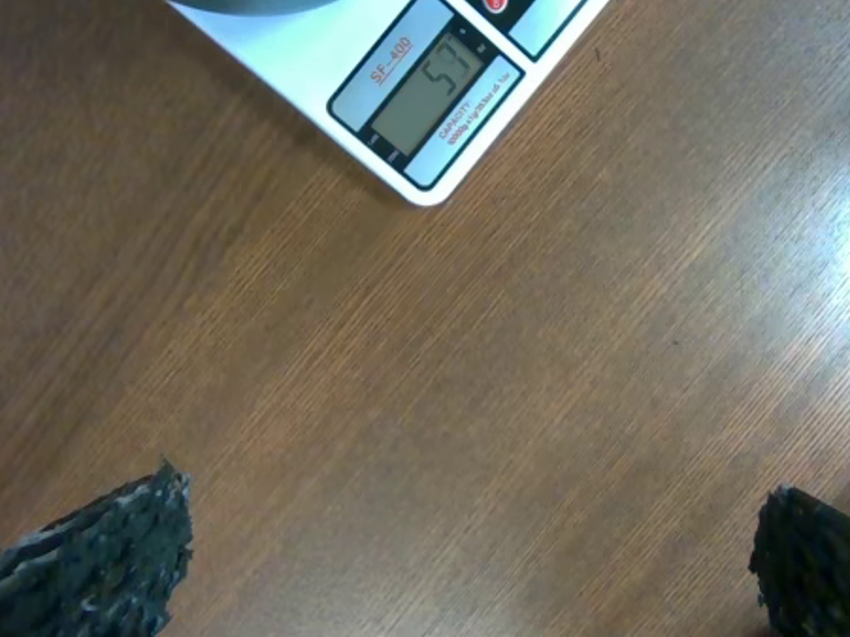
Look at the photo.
fingertip advance needed to reach the scale at (409, 65)	20 cm
TCP lateral offset to the scale at (409, 65)	left by 3 cm
the scale at (409, 65) above/below tool axis (wrist cam)	up by 5 cm
